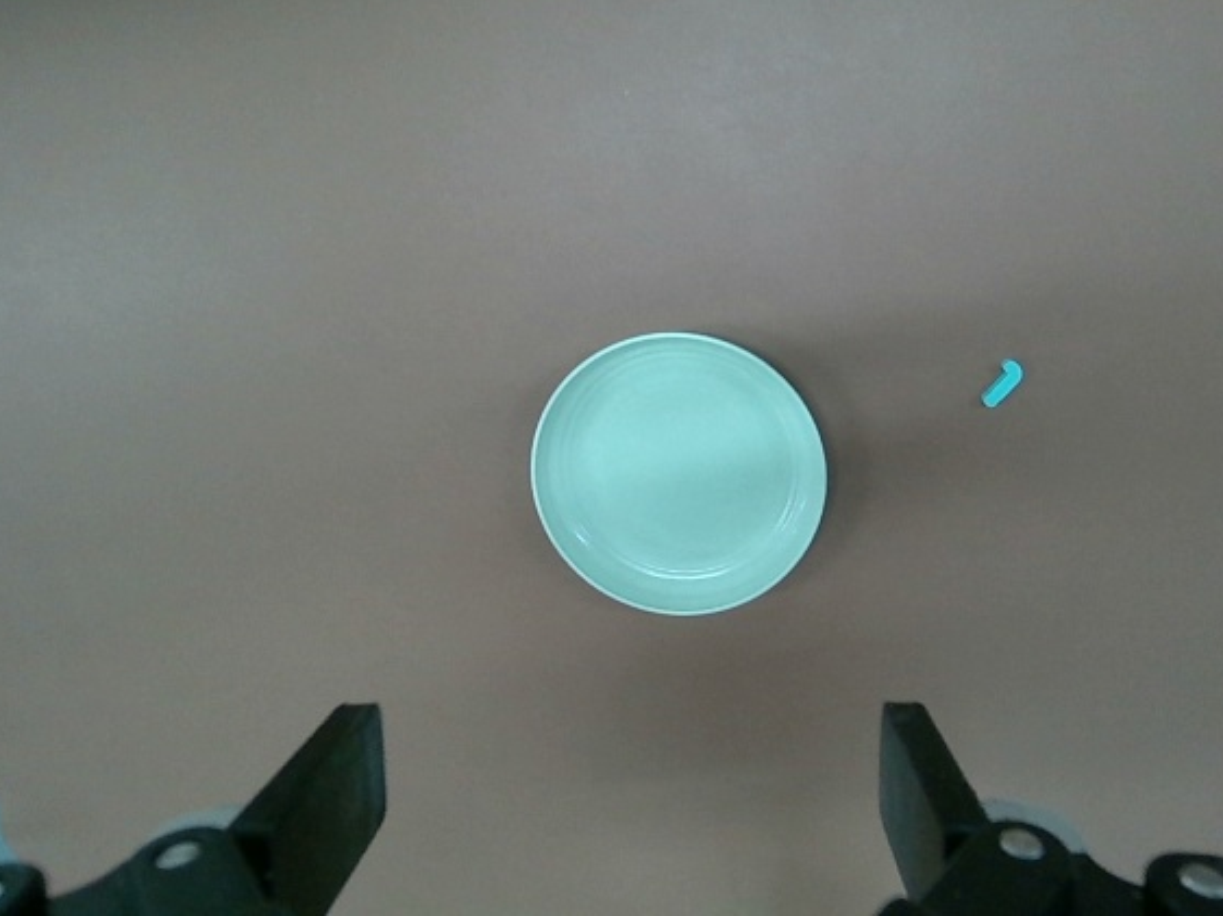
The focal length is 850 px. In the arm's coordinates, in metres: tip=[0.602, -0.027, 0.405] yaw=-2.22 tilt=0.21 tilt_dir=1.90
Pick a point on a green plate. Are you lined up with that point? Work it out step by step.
Green plate: at (677, 460)
Going straight down, the gripper lands at: (744, 336)
Offset right in the image ~ -0.045 m
Offset up in the image ~ -0.084 m
Image right, in the arm's axes = (cos(yaw), sin(yaw)) = (cos(-2.22), sin(-2.22)) = (-0.605, -0.797)
Image up, in the arm's axes = (-sin(yaw), cos(yaw)) = (0.797, -0.605)
Move = offset right * image right + offset up * image up = -0.045 * (-0.605, -0.797) + (-0.084) * (0.797, -0.605) = (-0.040, 0.087) m
New position = tip + move = (0.602, -0.027) + (-0.040, 0.087) = (0.562, 0.060) m
Distance to move = sqrt((-0.040)**2 + 0.087**2) = 0.096 m
Lined up (within 0.02 m)? 0.096 >= 0.02, so no
